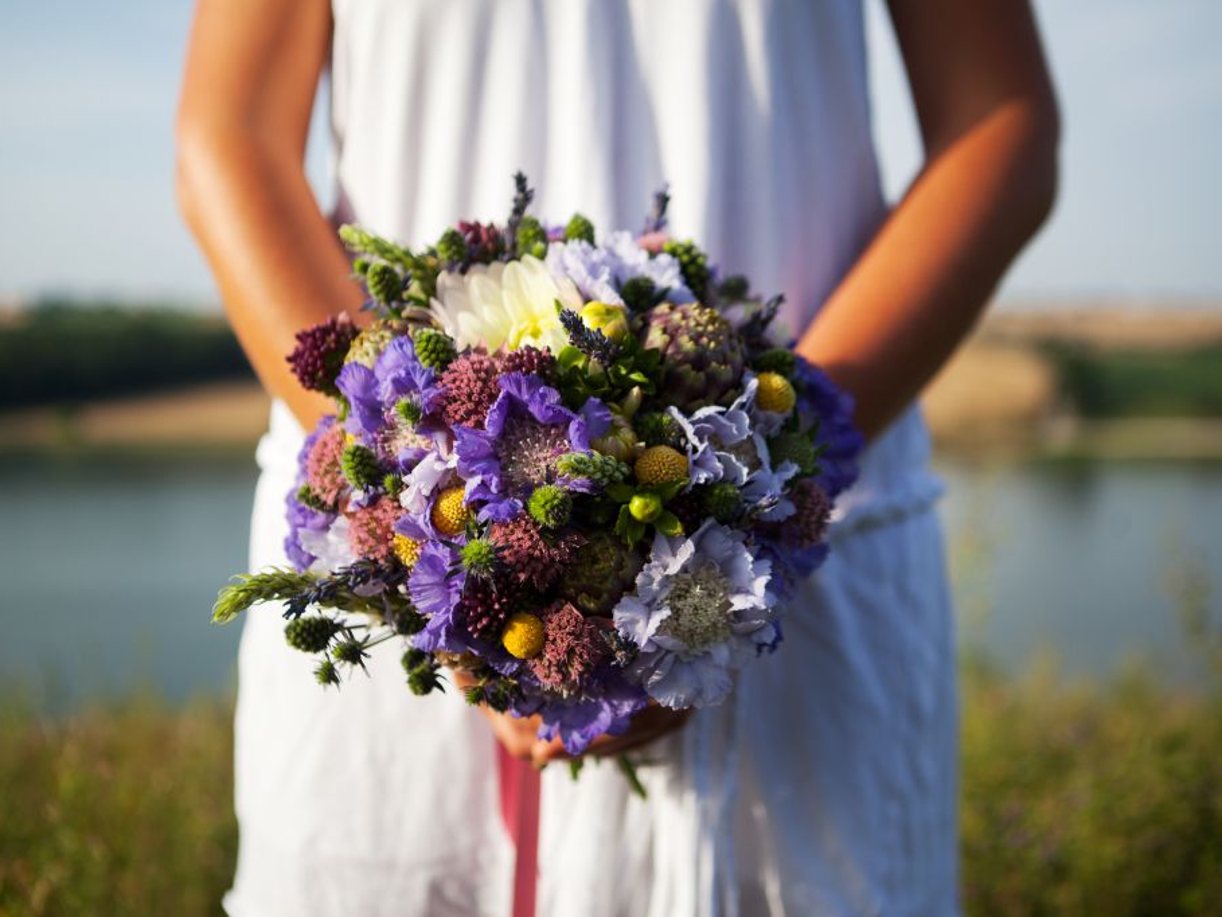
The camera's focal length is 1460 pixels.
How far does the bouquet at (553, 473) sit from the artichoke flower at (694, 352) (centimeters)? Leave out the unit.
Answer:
8.7
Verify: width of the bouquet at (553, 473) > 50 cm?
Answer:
No.
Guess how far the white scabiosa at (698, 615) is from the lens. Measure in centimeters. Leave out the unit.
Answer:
62.9
